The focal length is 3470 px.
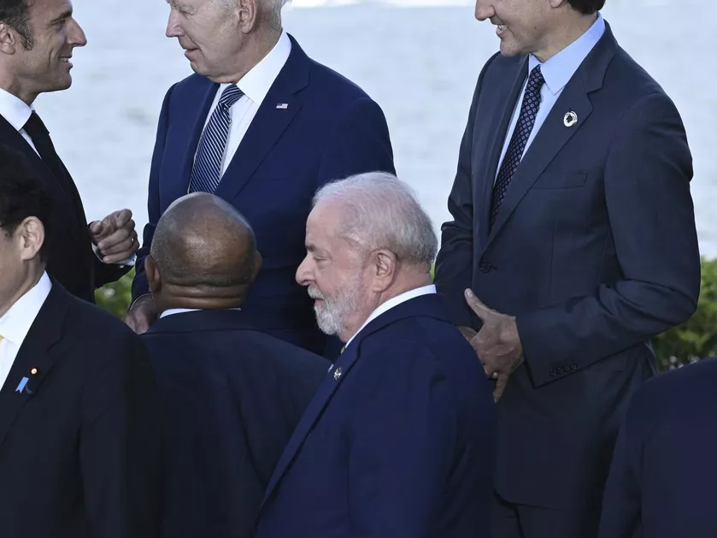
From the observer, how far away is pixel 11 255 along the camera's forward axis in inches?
261

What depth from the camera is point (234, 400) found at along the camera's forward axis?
281 inches

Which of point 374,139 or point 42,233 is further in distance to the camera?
point 374,139

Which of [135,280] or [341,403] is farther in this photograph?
[135,280]

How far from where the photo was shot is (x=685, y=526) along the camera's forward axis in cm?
652

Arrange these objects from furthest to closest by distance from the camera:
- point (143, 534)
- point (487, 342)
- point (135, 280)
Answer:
point (135, 280) → point (487, 342) → point (143, 534)

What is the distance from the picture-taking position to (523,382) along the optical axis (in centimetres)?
793

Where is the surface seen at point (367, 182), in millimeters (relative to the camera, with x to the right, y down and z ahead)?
(18, -169, 6803)

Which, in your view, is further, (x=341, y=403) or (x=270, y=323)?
(x=270, y=323)

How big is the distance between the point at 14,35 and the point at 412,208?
1.99 meters

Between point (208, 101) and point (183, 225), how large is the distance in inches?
77.9

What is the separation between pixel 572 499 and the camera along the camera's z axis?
784cm

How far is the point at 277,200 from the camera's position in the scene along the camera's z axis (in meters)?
8.61

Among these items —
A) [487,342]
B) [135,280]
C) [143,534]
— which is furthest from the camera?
[135,280]

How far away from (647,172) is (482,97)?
107 centimetres

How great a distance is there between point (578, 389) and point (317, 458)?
58.3 inches

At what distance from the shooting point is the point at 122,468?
629 cm

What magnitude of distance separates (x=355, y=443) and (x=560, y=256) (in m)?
1.63

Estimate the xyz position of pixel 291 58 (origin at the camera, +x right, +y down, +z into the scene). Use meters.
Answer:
(-0.17, -0.54, 8.83)

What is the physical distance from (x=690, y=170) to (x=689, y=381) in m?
1.39

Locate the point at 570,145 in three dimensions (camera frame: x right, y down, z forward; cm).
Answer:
(48, -28, 782)

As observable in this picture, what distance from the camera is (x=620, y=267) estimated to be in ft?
25.7

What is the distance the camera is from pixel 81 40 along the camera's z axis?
859 centimetres
